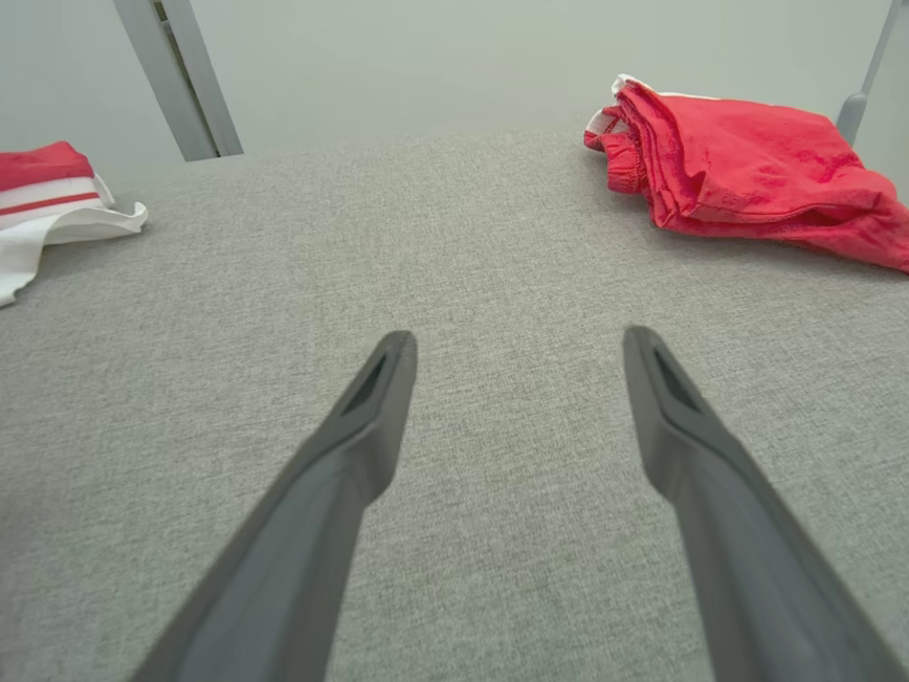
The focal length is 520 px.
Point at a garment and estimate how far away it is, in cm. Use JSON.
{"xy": [745, 170], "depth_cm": 26.1}
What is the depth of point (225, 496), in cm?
17.3
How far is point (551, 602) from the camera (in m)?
0.151
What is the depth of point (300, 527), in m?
0.066
